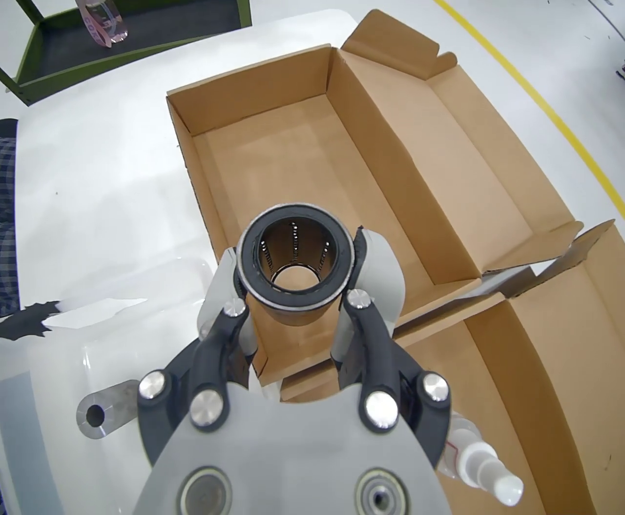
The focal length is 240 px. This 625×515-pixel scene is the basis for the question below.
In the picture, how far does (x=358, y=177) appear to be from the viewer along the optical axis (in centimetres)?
29.5

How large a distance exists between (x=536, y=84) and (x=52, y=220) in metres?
2.284

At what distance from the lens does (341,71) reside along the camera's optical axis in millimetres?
282

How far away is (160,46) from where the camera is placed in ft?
1.798

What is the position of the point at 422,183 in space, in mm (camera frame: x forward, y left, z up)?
(225, -119, 64)

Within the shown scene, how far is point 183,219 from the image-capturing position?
0.285 meters

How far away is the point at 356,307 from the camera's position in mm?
85

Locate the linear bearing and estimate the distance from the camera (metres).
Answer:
(293, 298), 0.100 metres

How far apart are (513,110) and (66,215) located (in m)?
1.923

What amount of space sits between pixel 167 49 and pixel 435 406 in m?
0.830

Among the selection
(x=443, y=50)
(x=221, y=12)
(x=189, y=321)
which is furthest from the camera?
(x=443, y=50)

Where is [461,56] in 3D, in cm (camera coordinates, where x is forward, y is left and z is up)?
(131.8, -98.9, 118.6)

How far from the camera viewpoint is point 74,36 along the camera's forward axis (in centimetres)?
63.3

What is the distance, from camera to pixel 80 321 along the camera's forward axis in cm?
19.7

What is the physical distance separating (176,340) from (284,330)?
0.382 ft

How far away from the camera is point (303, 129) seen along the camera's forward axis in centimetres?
31.6

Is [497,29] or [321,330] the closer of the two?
[321,330]

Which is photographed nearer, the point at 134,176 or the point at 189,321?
the point at 189,321
